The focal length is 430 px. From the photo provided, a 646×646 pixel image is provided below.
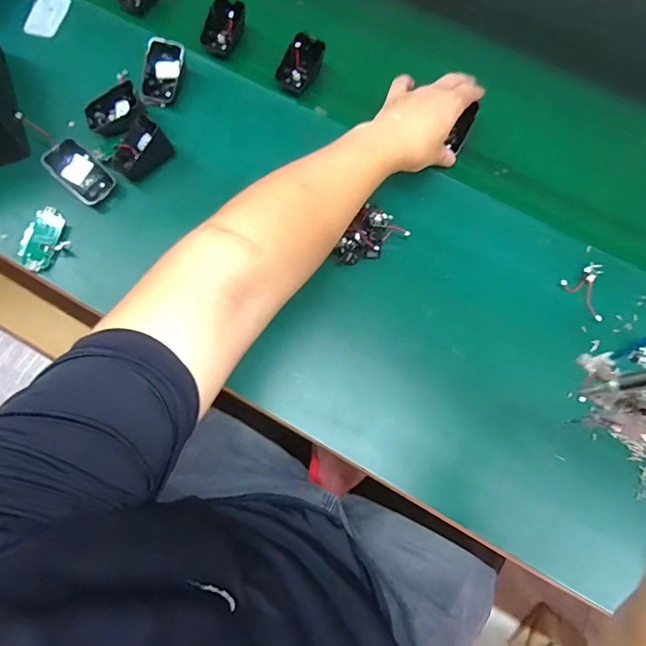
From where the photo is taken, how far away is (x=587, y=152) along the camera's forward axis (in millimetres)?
1045

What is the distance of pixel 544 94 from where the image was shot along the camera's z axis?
104.7cm

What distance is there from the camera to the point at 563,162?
1.104 meters

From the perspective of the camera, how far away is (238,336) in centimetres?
31.8

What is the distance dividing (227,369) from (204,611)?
0.153 m

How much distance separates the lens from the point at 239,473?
1.817 ft

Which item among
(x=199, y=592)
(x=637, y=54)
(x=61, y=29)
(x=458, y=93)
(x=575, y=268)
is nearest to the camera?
(x=199, y=592)

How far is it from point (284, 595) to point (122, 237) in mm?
419

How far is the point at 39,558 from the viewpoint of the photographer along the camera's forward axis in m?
0.179

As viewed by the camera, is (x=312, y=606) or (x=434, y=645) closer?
(x=312, y=606)

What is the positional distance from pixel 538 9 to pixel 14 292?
122.0 centimetres

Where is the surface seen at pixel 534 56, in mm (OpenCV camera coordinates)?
(497, -628, 1017)

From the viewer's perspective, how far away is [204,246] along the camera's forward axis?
0.300 m

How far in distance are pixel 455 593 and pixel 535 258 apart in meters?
0.385

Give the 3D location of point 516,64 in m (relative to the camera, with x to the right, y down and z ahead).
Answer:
(0.464, -0.625, 1.044)

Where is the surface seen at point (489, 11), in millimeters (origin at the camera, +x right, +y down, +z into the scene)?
(392, -741, 1021)

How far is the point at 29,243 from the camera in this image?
0.464 meters

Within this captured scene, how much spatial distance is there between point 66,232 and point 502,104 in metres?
1.068

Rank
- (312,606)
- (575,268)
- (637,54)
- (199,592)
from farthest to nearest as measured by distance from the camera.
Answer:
(637,54), (575,268), (312,606), (199,592)

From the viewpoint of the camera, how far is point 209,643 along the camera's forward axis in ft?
0.849

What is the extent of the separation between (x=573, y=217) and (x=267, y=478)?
1022mm

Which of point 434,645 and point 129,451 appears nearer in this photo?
point 129,451

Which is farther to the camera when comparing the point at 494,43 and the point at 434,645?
the point at 494,43
